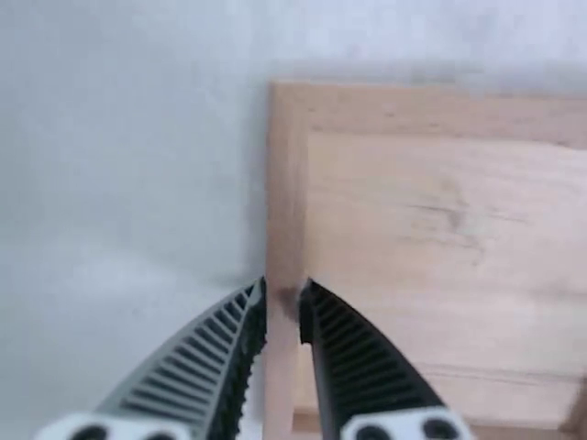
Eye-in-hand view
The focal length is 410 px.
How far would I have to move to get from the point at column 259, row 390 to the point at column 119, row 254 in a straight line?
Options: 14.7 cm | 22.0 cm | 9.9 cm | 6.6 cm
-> 6.6 cm
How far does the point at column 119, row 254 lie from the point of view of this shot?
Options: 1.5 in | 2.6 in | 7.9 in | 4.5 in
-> 4.5 in
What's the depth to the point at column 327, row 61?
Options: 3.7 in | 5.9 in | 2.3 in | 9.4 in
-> 3.7 in
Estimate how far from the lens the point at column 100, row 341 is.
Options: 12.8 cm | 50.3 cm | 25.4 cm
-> 12.8 cm
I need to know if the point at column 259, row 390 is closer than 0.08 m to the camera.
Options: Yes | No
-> No
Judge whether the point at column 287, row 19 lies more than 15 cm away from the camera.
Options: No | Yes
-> No
